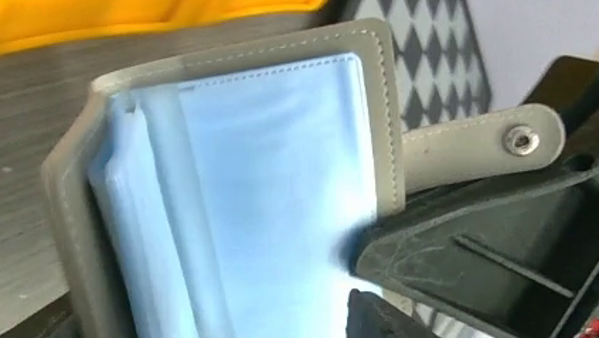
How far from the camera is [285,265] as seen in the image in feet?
0.60

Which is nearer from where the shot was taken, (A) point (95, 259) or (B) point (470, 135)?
(A) point (95, 259)

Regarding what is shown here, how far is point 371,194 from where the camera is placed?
0.18m

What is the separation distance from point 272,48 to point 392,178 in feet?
0.18

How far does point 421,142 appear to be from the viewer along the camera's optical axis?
0.20 metres

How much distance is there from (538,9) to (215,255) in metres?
0.62

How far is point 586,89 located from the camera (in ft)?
0.74

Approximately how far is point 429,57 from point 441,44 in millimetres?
35

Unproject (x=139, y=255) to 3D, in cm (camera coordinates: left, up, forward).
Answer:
(3.4, -1.8, 12.4)

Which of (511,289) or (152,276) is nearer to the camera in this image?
(152,276)

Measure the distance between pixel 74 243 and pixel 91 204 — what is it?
11 millimetres

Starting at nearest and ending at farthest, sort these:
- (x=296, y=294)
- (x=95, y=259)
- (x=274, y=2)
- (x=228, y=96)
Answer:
(x=95, y=259) → (x=228, y=96) → (x=296, y=294) → (x=274, y=2)

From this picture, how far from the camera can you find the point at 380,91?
0.578 ft

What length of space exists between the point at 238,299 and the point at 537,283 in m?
0.10

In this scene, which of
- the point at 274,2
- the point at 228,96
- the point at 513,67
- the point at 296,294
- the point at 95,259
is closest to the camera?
the point at 95,259

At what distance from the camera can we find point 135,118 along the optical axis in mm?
144

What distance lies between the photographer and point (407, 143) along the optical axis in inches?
7.93

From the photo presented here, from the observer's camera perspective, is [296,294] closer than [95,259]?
No

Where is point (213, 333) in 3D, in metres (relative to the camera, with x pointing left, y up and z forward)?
(0.027, -0.050, 0.182)

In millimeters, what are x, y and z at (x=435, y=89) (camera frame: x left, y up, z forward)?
(-121, 70, 579)

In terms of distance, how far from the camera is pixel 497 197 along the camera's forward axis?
0.20 metres

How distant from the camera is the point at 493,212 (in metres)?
0.20

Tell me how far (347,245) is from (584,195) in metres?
0.09
